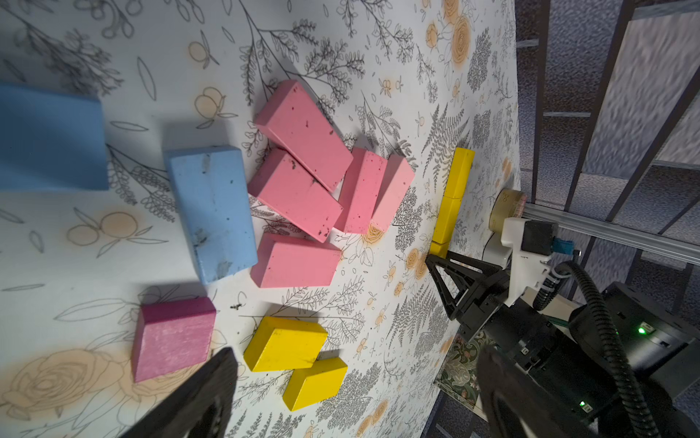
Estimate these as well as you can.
Query: How far forward, along the gripper's axis, is the light blue block located at (212, 212) from the tips of the jaws in centimeters?
Result: 4.1
Query: Is the gripper to the left of the light blue block located at (212, 212) in the image?
Result: No.
Query: In the end effector frame, what up/down move lines me up with the light blue block located at (212, 212) in centimeters?
Result: 3.8 up
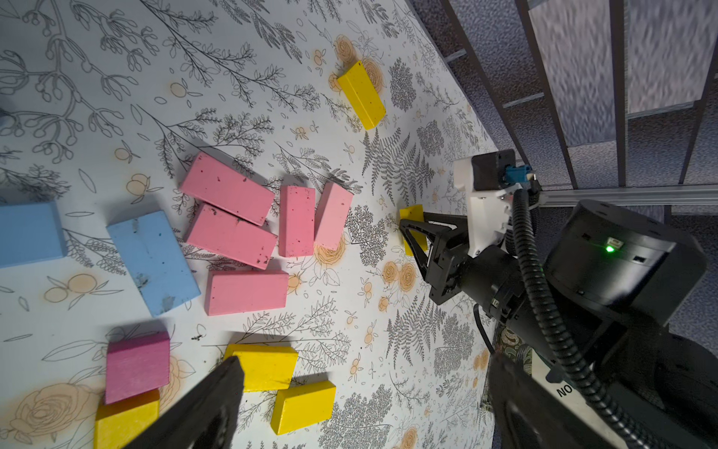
Query: How far forward, along the gripper's axis, is the small magenta cube located at (137, 366) from the tips of the jaws in centimeters?
Result: 4.0
Query: Is the gripper to the left of the small magenta cube located at (137, 366) in the image?
Result: No.
Query: In the end effector frame, what up/down move lines me up with the short yellow block located at (126, 424) in centimeters?
Result: 8.4 down
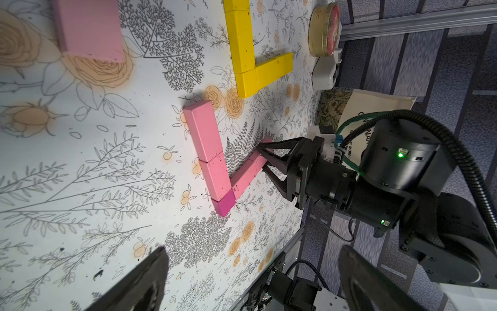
Query: How far forward, along the gripper's axis, is the magenta cube located at (225, 205) from the tips of the jaws in centimeters?
Result: 12.9
Query: Is the gripper to the left of the magenta cube located at (225, 205) in the image?
Result: No.
